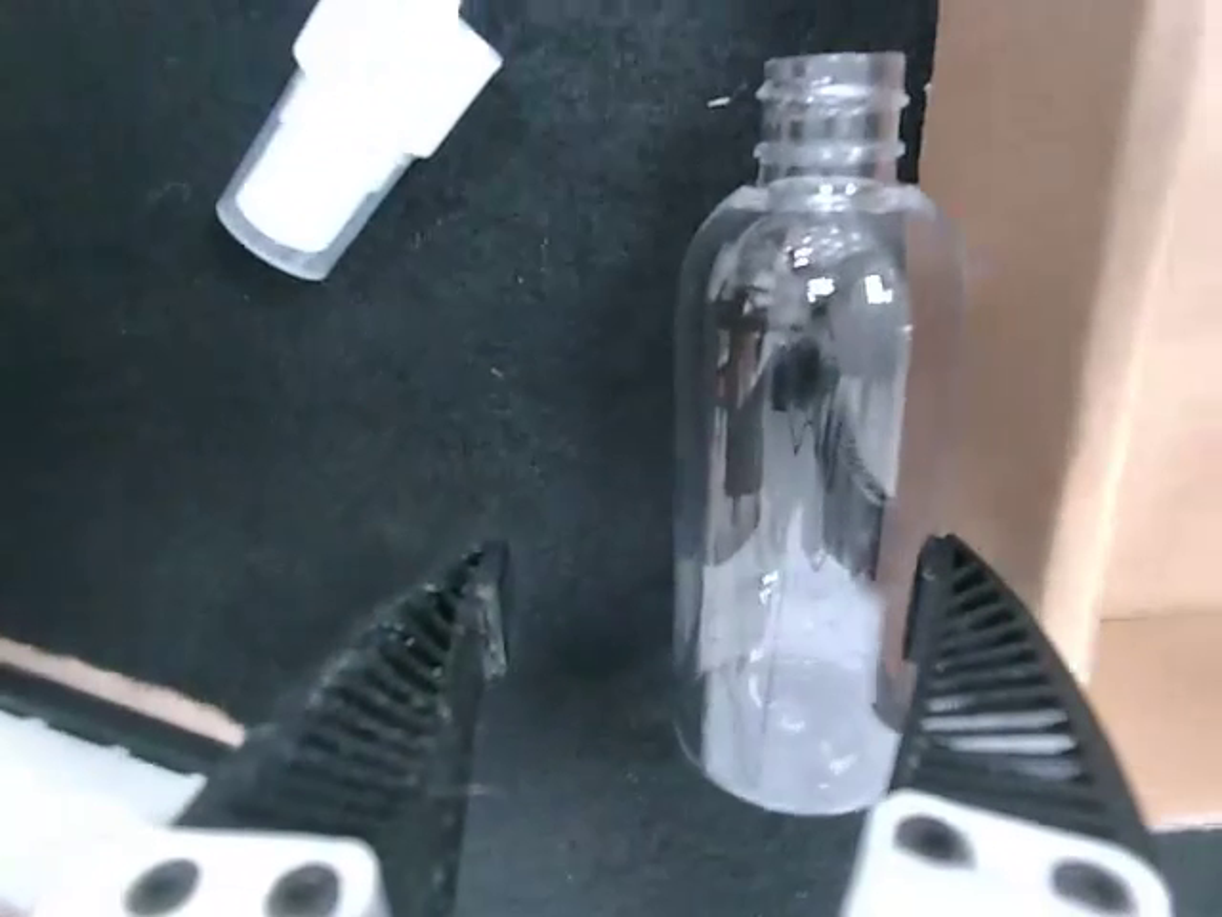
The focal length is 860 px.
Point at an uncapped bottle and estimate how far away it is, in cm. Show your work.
Location: (812, 440)
Edges: (816, 813), (820, 58)
Size in pixels = √((820 - 816)² + (813 - 58)²) = 755 px
True size ≈ 11.1 cm
Distance = focal length × true size / size in pixels = 860 × 11.1 / 755 = 12.6 cm
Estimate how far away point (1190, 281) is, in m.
0.14
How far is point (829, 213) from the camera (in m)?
0.11
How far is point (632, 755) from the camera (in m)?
0.18
